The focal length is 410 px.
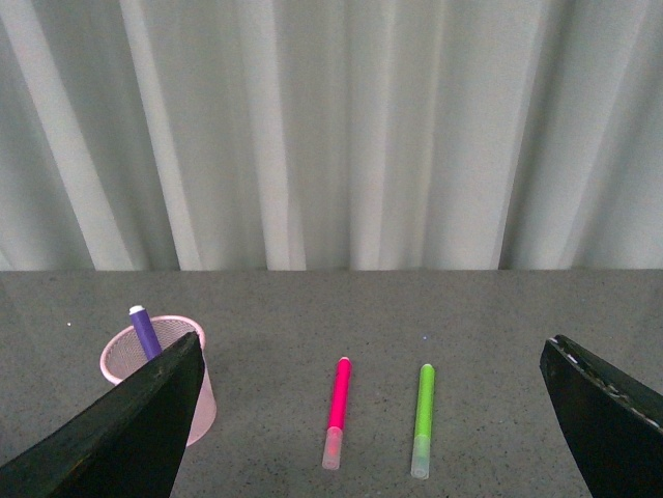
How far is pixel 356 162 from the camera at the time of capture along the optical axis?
599mm

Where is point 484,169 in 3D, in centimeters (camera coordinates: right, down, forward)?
(21.7, -12.0, 58.4)

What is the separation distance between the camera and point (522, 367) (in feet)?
1.557

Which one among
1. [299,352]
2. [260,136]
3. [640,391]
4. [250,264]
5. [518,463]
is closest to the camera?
[640,391]

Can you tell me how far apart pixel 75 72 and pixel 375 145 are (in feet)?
1.337

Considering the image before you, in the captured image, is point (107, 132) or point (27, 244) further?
point (27, 244)

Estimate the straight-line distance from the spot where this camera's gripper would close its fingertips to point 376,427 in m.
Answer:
0.346

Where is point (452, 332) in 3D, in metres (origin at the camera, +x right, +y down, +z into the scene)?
(0.156, 0.101, 0.531)

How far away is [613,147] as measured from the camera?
57.4 cm

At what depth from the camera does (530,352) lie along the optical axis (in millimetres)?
496

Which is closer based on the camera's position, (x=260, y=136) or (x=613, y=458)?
(x=613, y=458)

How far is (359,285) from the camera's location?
0.629 m

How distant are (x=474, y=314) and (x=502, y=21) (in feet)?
1.208

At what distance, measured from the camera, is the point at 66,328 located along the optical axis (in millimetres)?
554

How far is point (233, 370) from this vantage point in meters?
0.482

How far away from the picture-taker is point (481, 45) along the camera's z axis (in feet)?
1.669

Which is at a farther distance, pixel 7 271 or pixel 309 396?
pixel 7 271

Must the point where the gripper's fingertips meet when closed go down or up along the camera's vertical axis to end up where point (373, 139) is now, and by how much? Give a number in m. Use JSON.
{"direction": "up", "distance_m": 0.181}

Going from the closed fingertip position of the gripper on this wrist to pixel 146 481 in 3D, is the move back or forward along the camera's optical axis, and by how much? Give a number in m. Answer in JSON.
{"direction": "back", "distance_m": 0.023}

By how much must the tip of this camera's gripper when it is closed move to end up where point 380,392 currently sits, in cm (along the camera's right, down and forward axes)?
(4.6, 12.8, 34.7)

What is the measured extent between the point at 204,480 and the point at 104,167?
0.458 metres

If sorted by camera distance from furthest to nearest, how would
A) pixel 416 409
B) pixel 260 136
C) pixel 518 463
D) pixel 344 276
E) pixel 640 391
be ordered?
pixel 344 276
pixel 260 136
pixel 416 409
pixel 518 463
pixel 640 391

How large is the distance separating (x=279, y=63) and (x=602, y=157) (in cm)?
45.4

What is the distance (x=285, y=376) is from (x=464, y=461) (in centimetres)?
20.6

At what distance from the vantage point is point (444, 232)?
0.663 meters

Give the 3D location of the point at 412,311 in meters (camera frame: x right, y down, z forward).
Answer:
(0.112, 0.080, 0.570)

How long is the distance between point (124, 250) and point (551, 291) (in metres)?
0.663
